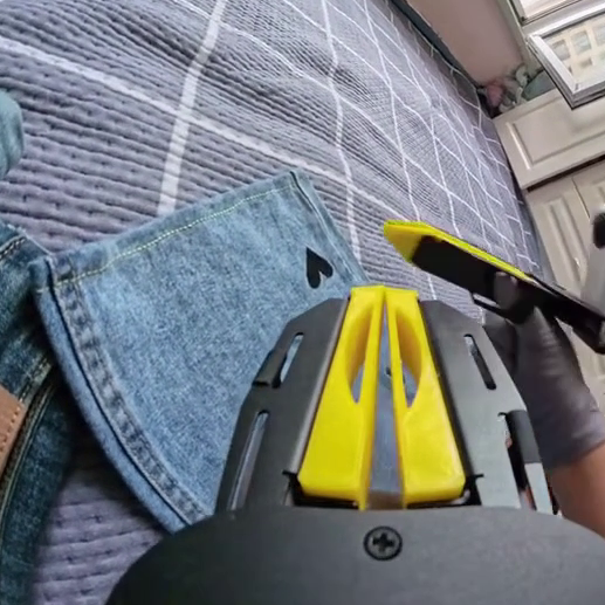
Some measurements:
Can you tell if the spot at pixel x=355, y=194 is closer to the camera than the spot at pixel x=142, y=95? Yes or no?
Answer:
no
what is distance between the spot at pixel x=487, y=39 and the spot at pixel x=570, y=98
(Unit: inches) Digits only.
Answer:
42.5
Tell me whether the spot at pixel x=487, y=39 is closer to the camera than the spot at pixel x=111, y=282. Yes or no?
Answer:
no
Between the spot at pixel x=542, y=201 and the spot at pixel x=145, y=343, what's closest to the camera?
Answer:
spot at pixel x=145, y=343
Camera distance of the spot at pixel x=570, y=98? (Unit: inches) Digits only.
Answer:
80.7
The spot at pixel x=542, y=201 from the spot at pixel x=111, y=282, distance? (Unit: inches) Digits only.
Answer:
141.1
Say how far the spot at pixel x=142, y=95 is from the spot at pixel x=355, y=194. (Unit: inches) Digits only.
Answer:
20.6
